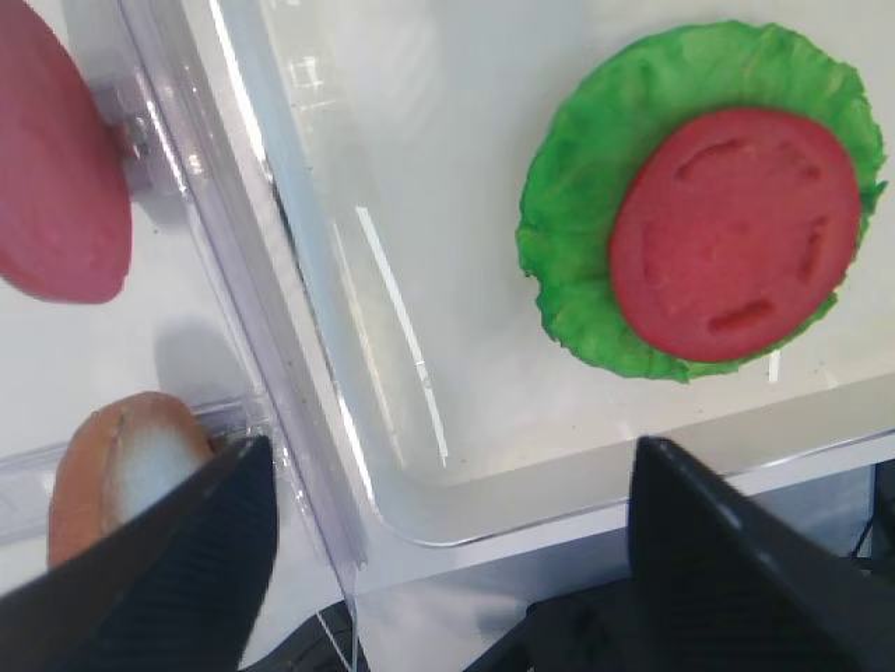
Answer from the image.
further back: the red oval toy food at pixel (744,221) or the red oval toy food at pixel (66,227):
the red oval toy food at pixel (744,221)
